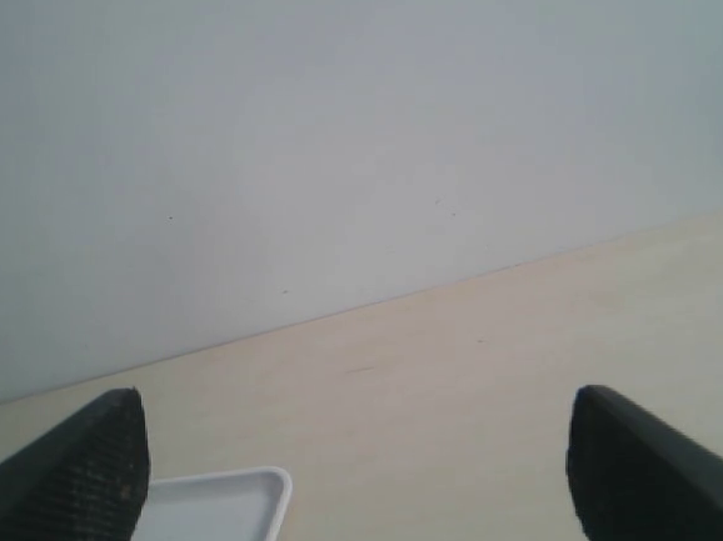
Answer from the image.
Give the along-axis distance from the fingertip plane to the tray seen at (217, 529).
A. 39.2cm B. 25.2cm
B
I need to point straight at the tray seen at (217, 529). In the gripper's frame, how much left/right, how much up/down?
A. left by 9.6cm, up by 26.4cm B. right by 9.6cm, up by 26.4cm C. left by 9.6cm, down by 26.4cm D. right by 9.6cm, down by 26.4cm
C
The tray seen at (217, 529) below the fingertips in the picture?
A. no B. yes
B
